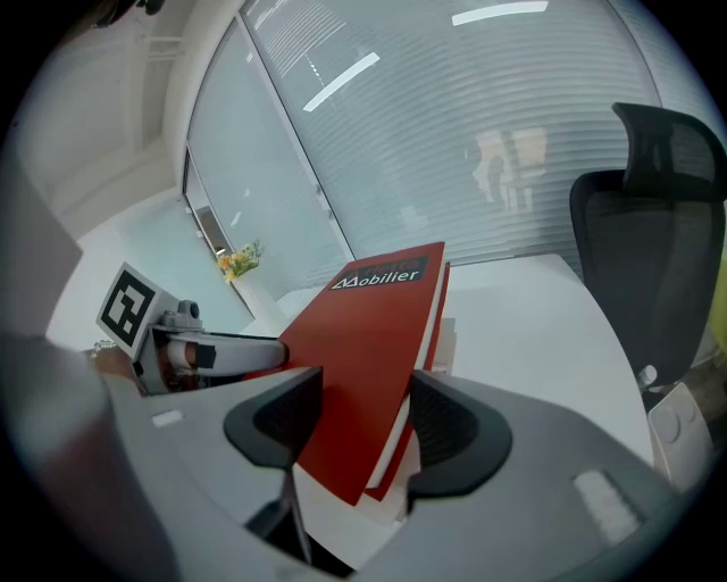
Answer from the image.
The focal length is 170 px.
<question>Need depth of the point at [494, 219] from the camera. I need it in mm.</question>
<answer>364 mm</answer>
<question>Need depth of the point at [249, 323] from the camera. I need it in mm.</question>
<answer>1916 mm</answer>
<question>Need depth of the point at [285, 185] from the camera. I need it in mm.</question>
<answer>603 mm</answer>
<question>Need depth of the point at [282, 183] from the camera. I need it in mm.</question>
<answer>604 mm</answer>
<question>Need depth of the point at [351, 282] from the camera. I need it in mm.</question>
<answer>208 mm</answer>
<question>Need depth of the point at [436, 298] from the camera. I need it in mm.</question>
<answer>141 mm</answer>
